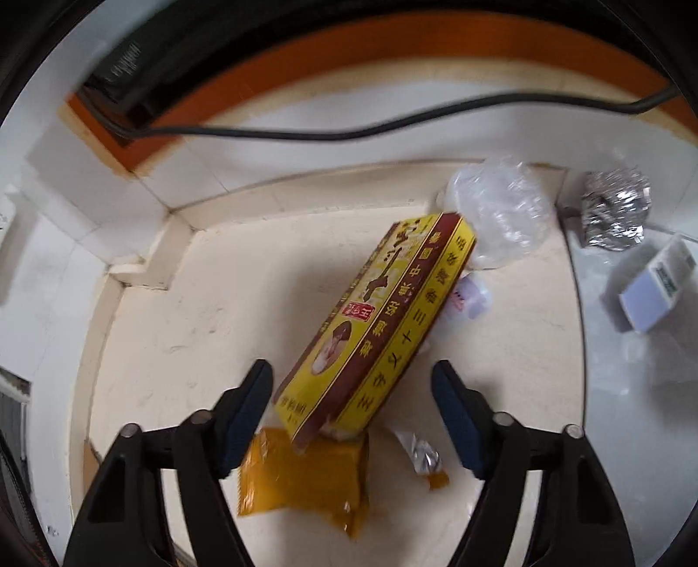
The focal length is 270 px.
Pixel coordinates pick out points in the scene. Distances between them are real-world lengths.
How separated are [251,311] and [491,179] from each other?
19.1 centimetres

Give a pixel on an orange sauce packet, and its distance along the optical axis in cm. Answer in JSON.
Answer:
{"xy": [301, 476], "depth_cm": 10.9}

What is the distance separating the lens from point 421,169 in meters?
0.168

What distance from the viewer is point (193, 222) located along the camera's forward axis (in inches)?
10.96

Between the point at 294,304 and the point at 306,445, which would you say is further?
the point at 294,304

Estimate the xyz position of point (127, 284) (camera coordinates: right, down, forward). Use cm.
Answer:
(-33.3, -1.5, 30.7)

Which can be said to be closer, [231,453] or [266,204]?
[231,453]

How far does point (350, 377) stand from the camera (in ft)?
0.359

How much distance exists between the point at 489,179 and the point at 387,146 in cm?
7.3

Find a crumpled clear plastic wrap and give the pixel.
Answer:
(502, 210)

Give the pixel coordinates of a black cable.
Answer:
(349,135)

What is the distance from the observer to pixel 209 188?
22.5 centimetres

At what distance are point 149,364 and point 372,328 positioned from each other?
25.5 cm

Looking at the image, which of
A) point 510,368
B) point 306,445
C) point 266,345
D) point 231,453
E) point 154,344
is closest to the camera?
point 231,453

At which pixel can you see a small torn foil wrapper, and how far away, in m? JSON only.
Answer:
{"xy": [419, 454], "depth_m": 0.124}

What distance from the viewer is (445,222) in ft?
0.423

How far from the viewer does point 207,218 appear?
269 millimetres

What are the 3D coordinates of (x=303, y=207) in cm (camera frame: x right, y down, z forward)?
(-3.9, -7.7, 22.9)

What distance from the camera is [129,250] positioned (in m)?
0.228

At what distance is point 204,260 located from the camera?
0.261 meters

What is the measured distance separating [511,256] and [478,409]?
0.320 ft
